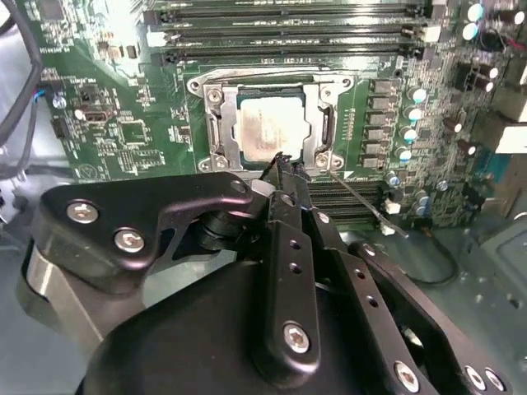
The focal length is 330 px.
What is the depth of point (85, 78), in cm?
19.9
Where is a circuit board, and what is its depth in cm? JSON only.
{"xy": [365, 88], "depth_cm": 20.4}
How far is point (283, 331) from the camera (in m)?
0.062
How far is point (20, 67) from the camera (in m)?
0.206
